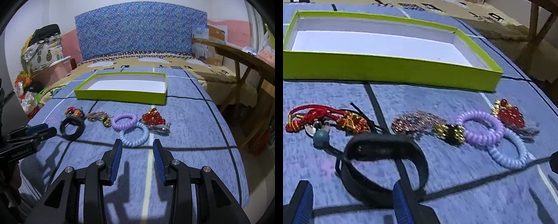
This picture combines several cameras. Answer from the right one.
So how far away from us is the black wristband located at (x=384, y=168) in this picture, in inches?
about 6.7 in
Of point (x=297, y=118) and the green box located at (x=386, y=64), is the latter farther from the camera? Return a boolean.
true
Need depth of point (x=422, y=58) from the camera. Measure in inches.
about 13.3 in
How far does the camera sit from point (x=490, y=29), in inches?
about 34.0 in
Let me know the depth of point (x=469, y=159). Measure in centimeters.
about 20.8 cm
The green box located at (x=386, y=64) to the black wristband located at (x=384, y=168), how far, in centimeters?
about 11.9 cm
